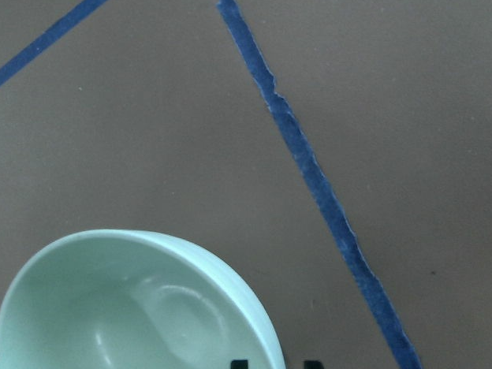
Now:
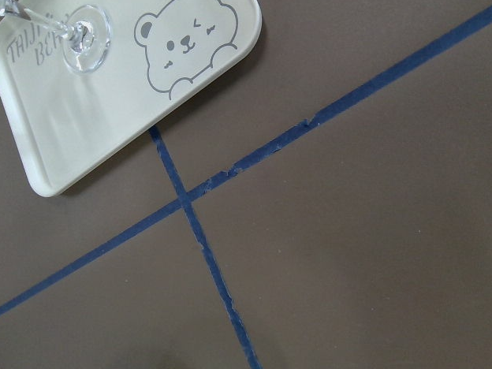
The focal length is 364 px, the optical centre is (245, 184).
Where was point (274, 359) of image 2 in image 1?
[357, 162]
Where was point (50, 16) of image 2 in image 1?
out of view
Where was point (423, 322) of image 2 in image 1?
out of view
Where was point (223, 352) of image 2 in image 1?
[259, 169]
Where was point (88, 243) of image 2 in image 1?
[13, 39]
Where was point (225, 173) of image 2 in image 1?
out of view
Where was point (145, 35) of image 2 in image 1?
out of view
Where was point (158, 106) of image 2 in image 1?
out of view
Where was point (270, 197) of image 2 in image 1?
out of view
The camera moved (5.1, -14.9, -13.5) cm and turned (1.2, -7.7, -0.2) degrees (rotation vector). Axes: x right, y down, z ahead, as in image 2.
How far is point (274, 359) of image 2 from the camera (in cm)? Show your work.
Match in image 1: (357, 162)
Lens distortion: small
Without the rotation = (357, 162) rotated by (-1.2, 7.7, 0.2) degrees = (413, 169)
Parallax in y = 169 - 359 = -190 px
Pixels from centre = 169 - 184 = -15 px
Depth = (focal length · move down - pixels from centre · move ahead) / parallax = (364 · (-14.9) - (-15) · (-13.5)) / (-190) = (-5423.6 - 202.5) / (-190) = -5626.1 / (-190) = 29.6 cm
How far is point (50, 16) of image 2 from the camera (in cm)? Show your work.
Match in image 1: out of view, so can't triangulate
Depth ≈ 40.5 cm
